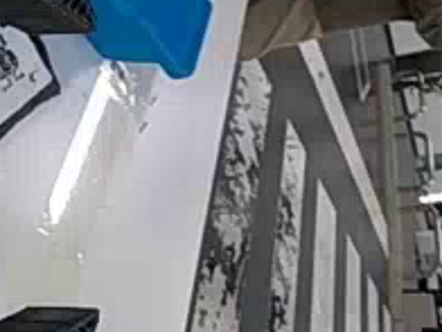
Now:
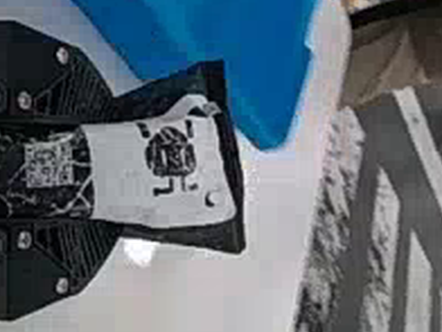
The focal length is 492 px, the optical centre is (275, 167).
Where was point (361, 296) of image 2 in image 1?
[272, 241]
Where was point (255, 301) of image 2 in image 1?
[171, 201]
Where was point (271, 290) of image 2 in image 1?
[183, 195]
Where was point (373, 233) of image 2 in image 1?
[281, 182]
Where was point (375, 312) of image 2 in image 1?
[285, 255]
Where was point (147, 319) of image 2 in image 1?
[88, 203]
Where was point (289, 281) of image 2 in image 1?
[198, 190]
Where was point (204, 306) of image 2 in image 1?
[130, 199]
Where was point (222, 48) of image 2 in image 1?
out of view
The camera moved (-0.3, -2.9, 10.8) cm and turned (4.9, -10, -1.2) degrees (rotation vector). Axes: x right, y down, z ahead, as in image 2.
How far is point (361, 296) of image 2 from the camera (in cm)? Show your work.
In image 1: (272, 241)
Lens distortion: small
Corrected for the turn = (272, 241) rotated by (-4.9, 10, 1.2) degrees = (357, 287)
Shift in y = 287 - 296 = -9 px, too small to triangulate
Depth ≈ 248.4 cm
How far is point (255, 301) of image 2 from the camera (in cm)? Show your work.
In image 1: (171, 201)
Lens distortion: small
Corrected for the turn = (171, 201) rotated by (-4.9, 10, 1.2) degrees = (257, 241)
Shift in y = 241 - 301 = -60 px
Pixels from centre = 241 - 167 = 74 px
Depth = (focal length * move down - pixels from centre * move ahead) / shift = (492 * (-2.9) - 74 * 10.8) / (-60) = (-1426.8 - 799.2) / (-60) = -2226 / (-60) = 37.1 cm
